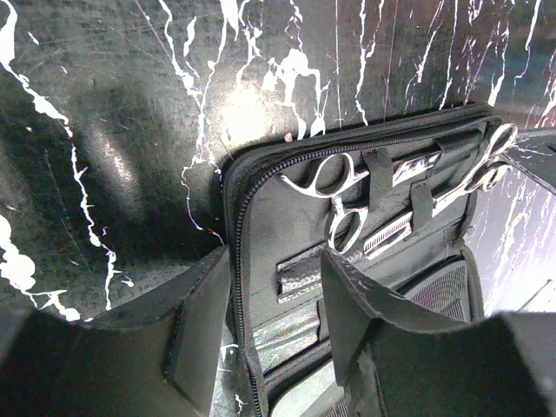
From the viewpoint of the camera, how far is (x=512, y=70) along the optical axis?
253mm

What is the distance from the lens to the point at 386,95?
180 mm

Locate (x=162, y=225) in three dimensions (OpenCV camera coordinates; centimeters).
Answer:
(-4.5, 0.5, 13.0)

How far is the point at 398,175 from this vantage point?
189 millimetres

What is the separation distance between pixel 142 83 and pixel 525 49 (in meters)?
0.284

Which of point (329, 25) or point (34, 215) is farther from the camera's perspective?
point (329, 25)

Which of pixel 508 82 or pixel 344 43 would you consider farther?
pixel 508 82

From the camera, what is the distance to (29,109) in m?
0.094

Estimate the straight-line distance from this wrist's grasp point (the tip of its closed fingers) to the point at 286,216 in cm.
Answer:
1.9

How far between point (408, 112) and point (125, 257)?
16.8 centimetres

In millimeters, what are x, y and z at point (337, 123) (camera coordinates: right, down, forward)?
(29, -43, 166)

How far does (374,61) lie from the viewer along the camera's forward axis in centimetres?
16.6

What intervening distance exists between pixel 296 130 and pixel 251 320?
9.4cm

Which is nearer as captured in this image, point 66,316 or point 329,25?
point 66,316

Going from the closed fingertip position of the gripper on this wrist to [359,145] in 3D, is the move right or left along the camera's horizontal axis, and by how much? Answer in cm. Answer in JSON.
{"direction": "right", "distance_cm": 4.0}

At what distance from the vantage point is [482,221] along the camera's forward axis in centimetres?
32.3

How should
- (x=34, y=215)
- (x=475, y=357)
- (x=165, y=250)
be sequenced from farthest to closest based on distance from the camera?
(x=165, y=250)
(x=34, y=215)
(x=475, y=357)

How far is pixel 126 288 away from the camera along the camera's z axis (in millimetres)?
131

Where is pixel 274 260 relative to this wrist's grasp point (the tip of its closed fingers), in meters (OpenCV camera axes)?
(-0.001, 0.004, 0.013)

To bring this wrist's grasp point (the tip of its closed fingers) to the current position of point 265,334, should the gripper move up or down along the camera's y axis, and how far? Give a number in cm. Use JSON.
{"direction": "down", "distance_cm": 4.5}

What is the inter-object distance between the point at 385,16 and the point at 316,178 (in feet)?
0.279

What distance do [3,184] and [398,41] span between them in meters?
0.178

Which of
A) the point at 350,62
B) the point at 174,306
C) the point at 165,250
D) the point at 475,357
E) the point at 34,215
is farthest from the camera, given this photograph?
the point at 350,62

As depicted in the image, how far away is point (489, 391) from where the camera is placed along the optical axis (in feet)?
0.125

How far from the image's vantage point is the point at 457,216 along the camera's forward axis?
26.6cm

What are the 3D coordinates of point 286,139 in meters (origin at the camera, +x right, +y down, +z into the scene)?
(0.003, -0.032, 0.151)
